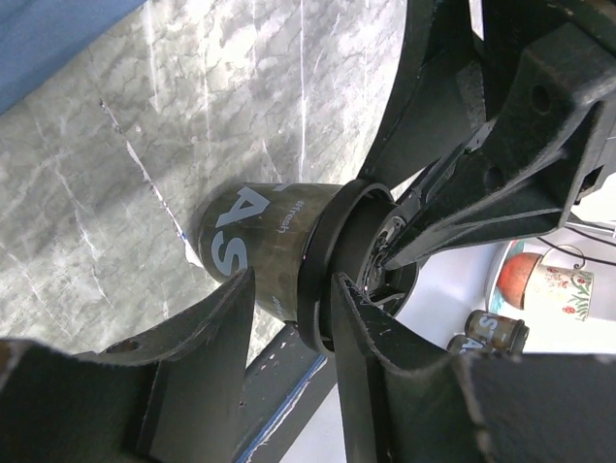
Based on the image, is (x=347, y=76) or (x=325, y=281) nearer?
(x=325, y=281)

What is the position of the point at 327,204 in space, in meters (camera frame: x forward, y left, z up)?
(0.168, -0.009, 0.012)

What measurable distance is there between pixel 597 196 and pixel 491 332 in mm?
445

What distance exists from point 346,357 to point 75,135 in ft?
0.498

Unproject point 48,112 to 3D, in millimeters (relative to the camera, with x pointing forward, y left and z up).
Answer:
(155, 107, 49)

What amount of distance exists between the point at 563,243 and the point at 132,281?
0.850 m

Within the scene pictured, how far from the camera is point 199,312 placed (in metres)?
0.098

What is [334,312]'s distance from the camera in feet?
0.440

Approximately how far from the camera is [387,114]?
0.170m

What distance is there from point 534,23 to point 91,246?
196 millimetres

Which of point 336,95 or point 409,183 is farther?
point 409,183

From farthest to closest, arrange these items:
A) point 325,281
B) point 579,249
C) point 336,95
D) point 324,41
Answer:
point 579,249 > point 336,95 > point 324,41 > point 325,281

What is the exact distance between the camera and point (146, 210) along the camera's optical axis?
0.199m

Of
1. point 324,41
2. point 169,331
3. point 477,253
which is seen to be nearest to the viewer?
point 169,331

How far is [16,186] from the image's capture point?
0.154 metres

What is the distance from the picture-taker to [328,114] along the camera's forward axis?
0.287 m

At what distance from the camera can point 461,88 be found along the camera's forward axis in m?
0.159

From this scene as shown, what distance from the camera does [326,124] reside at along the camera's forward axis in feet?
0.948

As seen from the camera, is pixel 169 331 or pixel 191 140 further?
pixel 191 140

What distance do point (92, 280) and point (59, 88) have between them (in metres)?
0.089

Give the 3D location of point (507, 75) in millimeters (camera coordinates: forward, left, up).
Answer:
(138, -73, 57)

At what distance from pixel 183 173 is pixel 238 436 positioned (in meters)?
0.222

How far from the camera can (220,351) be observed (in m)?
0.093
